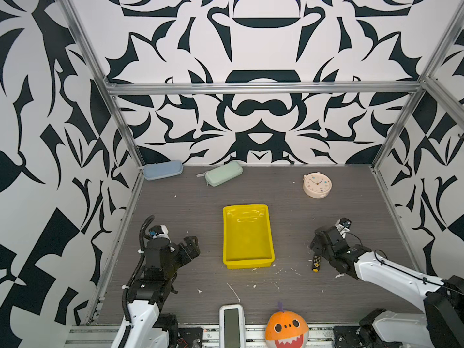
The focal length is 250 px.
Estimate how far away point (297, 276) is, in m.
0.89
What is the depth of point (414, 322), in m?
0.53
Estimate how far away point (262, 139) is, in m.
1.16
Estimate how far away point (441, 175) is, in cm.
86.4
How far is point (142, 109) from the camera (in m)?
1.03
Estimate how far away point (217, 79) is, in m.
0.95
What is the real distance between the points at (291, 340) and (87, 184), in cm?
83.5
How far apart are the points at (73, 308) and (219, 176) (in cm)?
71.7
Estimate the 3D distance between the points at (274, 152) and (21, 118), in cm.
93.1
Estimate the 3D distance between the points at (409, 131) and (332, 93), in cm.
37.9
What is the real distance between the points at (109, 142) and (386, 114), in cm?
116.6
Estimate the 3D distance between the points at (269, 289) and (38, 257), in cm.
68.8
